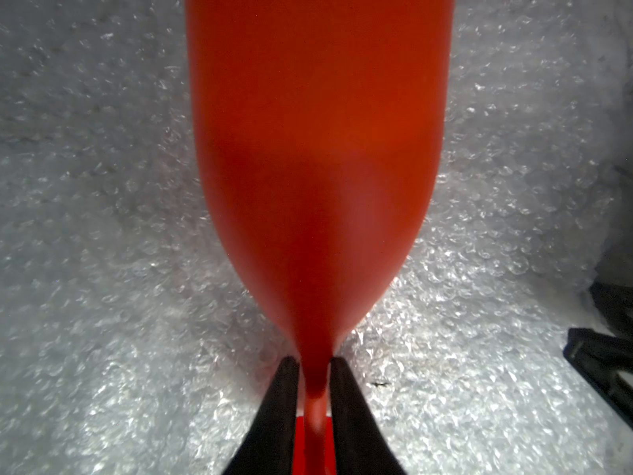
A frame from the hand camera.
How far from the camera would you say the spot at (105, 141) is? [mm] 128 mm
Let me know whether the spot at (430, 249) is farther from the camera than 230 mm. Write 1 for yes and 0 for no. 0
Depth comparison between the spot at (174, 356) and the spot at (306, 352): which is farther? the spot at (174, 356)
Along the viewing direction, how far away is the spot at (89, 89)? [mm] 125 mm
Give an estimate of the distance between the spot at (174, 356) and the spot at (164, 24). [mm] 153 mm
